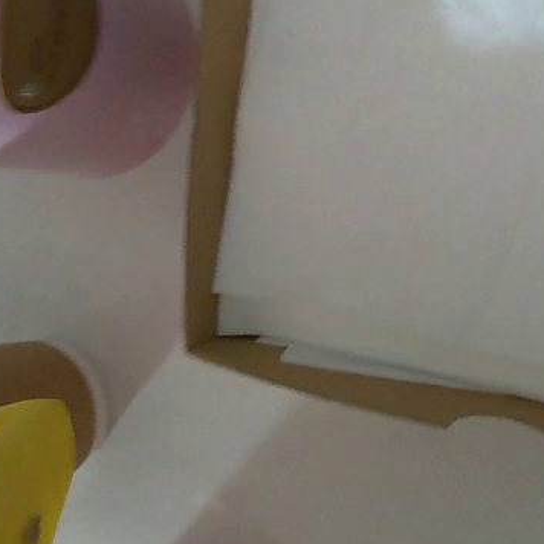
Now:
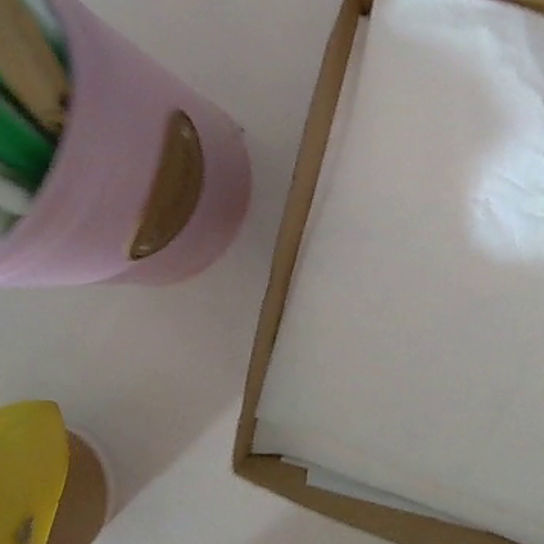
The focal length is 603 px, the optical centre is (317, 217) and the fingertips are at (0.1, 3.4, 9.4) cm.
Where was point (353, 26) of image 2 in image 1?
out of view
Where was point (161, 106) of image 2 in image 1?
out of view
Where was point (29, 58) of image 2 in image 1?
out of view
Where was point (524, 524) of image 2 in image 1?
out of view
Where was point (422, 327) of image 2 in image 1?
[399, 157]
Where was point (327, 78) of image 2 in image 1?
out of view
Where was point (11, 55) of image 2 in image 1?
out of view
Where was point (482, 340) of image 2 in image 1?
[472, 159]
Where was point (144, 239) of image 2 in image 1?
[20, 80]
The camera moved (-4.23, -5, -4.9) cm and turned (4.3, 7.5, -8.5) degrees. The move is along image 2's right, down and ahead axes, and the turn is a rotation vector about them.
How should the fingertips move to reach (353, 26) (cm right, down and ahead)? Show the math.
Match in image 1: out of view, so can't triangulate
Depth ≈ 25.5 cm
Right of the camera = (x - centre x) · depth / focal length = (353 - 317) · 25.5 / 603 = 1.5 cm
Down from the camera = (y - centre y) · depth / focal length = (26 - 217) · 25.5 / 603 = -8.1 cm
From the fingertips = (right, down, depth) - fingertips = (1.5, -8.1, 25.5) - (0.1, 3.4, 9.4) = (1.4, -11.5, 16.1) cm
Would the fingertips close on that exact spot? no
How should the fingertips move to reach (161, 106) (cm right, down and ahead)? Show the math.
Match in image 1: out of view, so can't triangulate
Depth ≈ 20.9 cm
Right of the camera = (x - centre x) · depth / focal length = (161 - 317) · 20.9 / 603 = -5.4 cm
Down from the camera = (y - centre y) · depth / focal length = (106 - 217) · 20.9 / 603 = -3.8 cm
From the fingertips = (right, down, depth) - fingertips = (-5.4, -3.8, 20.9) - (0.1, 3.4, 9.4) = (-5.5, -7.2, 11.5) cm
Would the fingertips close on that exact spot? no
